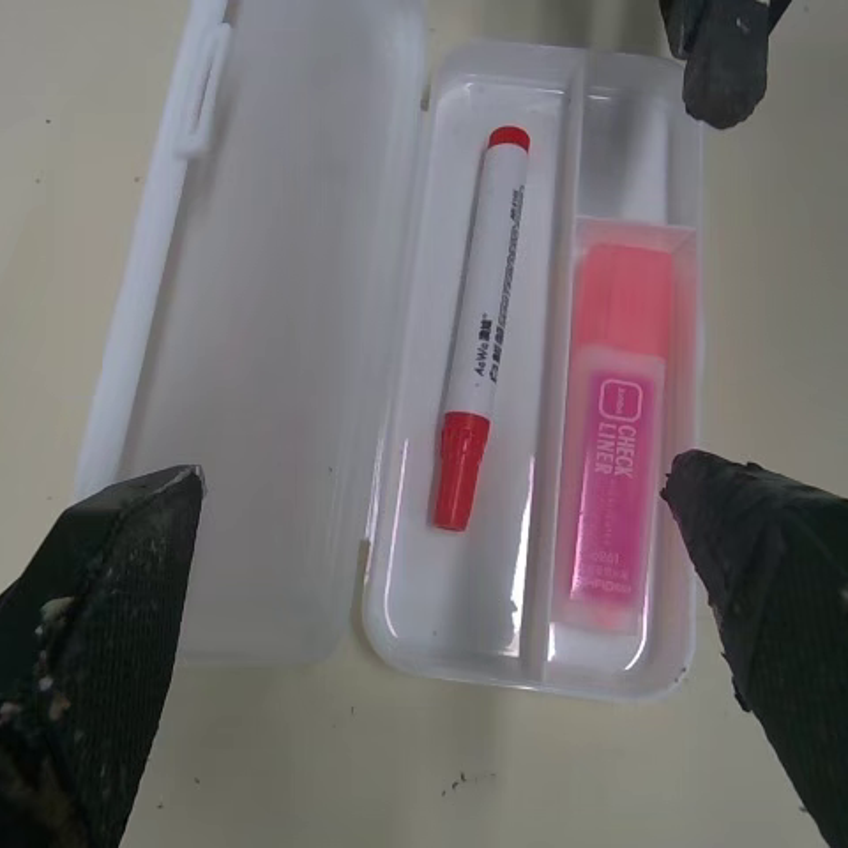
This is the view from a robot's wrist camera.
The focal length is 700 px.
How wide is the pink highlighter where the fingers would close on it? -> 2.5 centimeters
